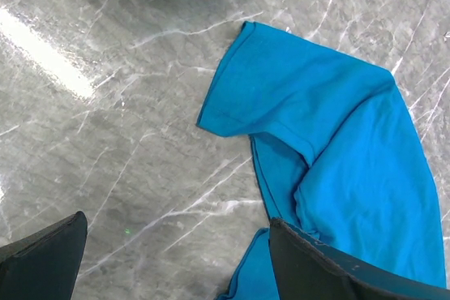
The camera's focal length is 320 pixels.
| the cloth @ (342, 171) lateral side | Right |
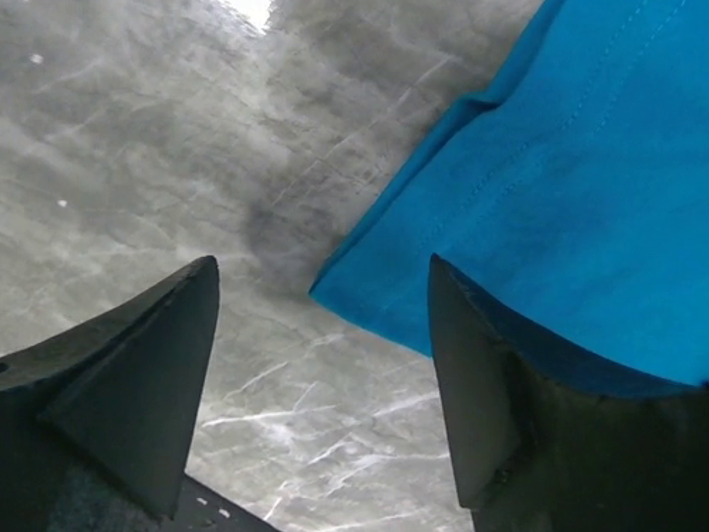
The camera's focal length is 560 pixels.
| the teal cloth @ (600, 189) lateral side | Right |
